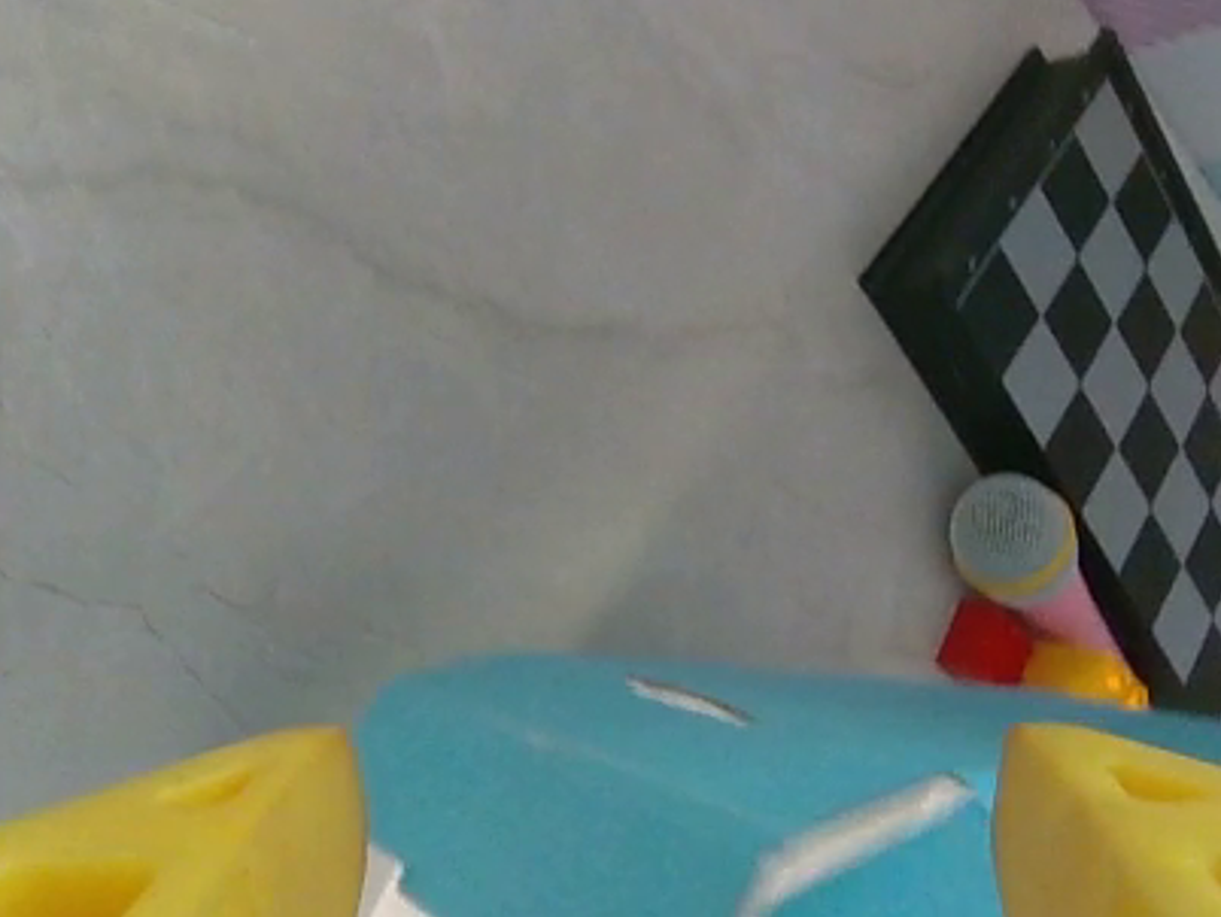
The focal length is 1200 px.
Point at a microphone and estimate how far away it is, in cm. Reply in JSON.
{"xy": [1012, 532], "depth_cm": 48.7}
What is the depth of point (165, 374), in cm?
32.2
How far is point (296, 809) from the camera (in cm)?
7.8
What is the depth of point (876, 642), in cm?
49.1
